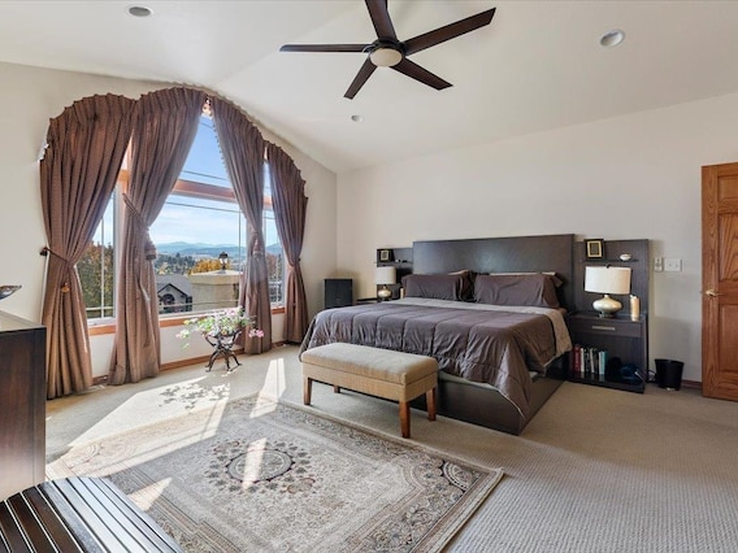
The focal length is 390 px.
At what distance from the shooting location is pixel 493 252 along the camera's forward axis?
4.97m

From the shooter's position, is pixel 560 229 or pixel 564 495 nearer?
pixel 564 495

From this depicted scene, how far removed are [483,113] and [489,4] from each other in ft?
4.87

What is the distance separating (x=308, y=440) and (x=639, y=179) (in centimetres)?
412

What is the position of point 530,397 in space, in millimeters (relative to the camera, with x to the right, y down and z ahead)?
(1199, 906, 2956)

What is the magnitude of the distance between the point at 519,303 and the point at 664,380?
1476 millimetres

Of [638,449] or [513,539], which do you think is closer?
[513,539]

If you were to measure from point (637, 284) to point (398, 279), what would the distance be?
286 cm

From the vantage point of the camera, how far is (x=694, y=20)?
2953 millimetres

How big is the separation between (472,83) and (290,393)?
349 centimetres

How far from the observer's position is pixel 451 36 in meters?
2.75

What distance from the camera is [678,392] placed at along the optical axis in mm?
3760

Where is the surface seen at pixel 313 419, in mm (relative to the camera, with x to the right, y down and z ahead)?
(-427, 1097, 2966)

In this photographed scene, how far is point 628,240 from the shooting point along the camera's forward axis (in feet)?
13.7

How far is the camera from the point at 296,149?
19.4 feet

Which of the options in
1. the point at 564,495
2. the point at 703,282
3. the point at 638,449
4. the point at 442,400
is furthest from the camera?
the point at 703,282

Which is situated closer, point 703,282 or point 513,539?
point 513,539

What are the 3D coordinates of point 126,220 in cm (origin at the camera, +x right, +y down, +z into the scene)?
(-254, -59, 400)

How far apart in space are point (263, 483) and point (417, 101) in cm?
394

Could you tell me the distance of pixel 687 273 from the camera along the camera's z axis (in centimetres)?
393

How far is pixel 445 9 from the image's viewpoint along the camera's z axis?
3.07 meters

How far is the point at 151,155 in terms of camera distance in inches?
160

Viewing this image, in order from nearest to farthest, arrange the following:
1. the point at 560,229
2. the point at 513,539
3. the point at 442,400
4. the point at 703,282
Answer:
1. the point at 513,539
2. the point at 442,400
3. the point at 703,282
4. the point at 560,229
